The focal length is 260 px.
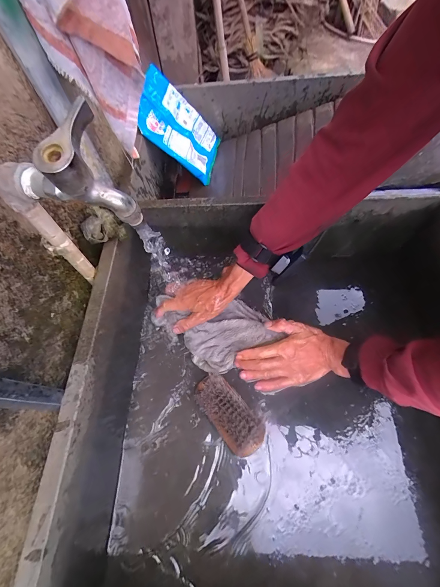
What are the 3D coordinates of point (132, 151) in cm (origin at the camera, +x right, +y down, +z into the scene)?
(-14.4, -23.5, 42.7)

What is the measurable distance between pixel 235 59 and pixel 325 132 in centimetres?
190.0

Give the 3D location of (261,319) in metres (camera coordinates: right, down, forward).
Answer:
(0.078, 0.048, 0.484)

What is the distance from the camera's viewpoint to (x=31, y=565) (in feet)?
0.80

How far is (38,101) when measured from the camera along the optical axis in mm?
301

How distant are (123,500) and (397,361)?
16.95 inches

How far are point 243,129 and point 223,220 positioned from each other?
0.37 metres

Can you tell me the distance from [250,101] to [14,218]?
0.60 m

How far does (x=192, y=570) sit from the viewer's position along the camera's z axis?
1.151 ft

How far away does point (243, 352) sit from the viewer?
0.43 meters

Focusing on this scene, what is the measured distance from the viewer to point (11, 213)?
0.863 ft

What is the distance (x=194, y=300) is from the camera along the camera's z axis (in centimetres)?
44.8

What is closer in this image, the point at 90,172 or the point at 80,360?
the point at 90,172

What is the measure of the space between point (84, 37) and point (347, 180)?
1.112ft

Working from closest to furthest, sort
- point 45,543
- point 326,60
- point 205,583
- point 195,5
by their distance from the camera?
point 45,543, point 205,583, point 195,5, point 326,60

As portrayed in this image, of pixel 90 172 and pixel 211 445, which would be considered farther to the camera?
pixel 211 445

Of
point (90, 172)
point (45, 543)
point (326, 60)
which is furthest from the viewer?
point (326, 60)

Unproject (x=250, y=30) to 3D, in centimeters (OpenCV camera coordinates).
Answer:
(18.5, -157.7, 154.7)

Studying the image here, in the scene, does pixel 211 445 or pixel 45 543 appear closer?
pixel 45 543

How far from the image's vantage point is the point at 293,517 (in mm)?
367

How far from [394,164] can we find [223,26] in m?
1.87

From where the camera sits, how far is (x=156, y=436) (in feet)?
1.38

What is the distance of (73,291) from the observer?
14.58 inches
